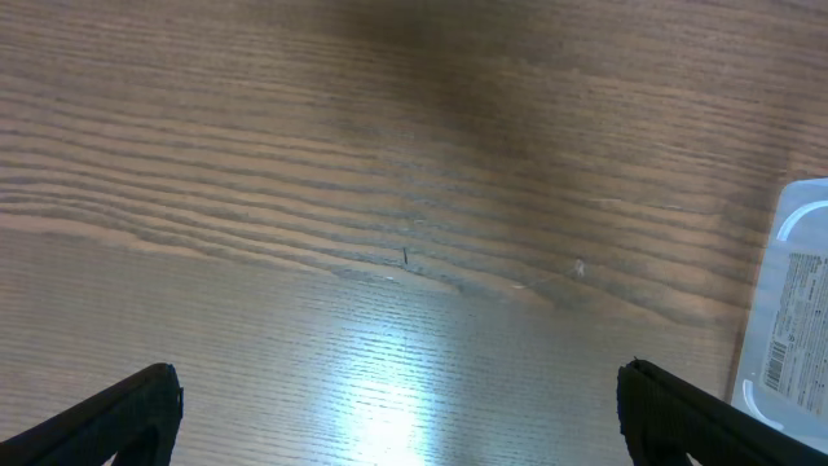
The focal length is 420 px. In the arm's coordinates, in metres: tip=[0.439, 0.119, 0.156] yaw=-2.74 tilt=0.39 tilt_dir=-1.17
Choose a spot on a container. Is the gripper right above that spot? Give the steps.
Container: pixel (780, 388)
Going straight down, the gripper lands at: (414, 270)
Error right in the image ≈ 0.204 m
Error up in the image ≈ -0.059 m
Image right, in the arm's axes = (cos(yaw), sin(yaw)) = (cos(-2.74), sin(-2.74)) = (-0.920, -0.391)
Image up, in the arm's axes = (-sin(yaw), cos(yaw)) = (0.391, -0.920)
Move = error right · image right + error up · image up = 0.204 · (-0.920, -0.391) + (-0.059) · (0.391, -0.920) = (-0.211, -0.025) m
Goal = tip + move = (0.439, 0.119) + (-0.211, -0.025) = (0.228, 0.094) m
Length of the move = √((-0.211)² + (-0.025)²) = 0.212 m
Lined up (within 0.02 m)? 0.212 ≥ 0.02, so no
